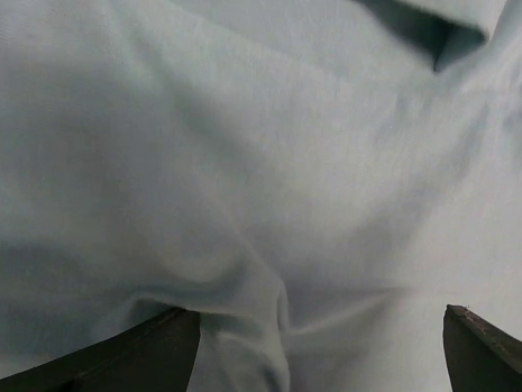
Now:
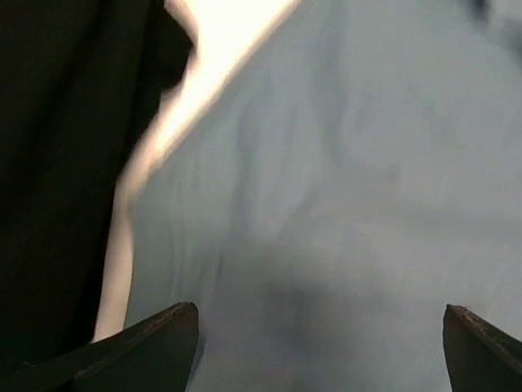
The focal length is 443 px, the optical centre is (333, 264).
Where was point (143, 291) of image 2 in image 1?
out of view
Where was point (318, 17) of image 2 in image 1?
out of view
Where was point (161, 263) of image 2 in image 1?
out of view
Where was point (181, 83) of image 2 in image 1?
out of view
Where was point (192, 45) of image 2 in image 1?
out of view
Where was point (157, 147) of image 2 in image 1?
out of view
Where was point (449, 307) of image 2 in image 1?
on the gripper
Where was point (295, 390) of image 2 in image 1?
out of view
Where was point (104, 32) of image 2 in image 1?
out of view
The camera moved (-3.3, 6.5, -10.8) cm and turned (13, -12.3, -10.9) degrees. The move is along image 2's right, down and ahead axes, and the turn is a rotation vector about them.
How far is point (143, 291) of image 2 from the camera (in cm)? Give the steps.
Same point in image 1: out of view, so can't triangulate
Estimated depth ≈ 24.5 cm
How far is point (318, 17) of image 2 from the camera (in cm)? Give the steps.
Same point in image 1: out of view, so can't triangulate
Estimated depth ≈ 24.6 cm
